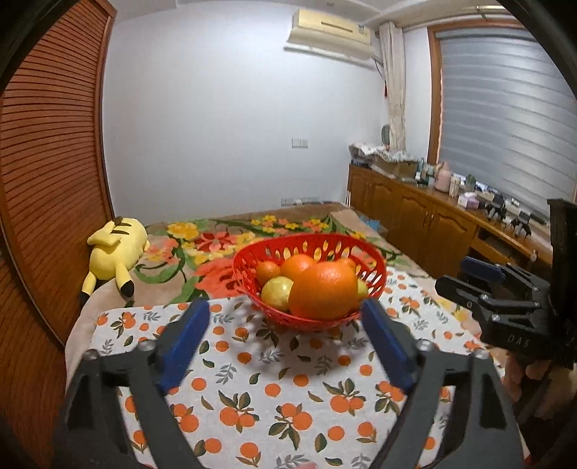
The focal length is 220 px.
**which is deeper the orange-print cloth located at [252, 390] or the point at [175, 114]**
The point at [175, 114]

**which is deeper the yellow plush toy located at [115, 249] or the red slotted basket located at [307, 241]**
The yellow plush toy

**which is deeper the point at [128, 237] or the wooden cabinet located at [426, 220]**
The wooden cabinet located at [426, 220]

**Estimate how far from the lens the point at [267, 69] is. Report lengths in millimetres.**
1580mm

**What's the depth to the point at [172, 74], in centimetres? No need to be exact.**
135cm

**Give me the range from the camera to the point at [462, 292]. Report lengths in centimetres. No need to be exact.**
14cm

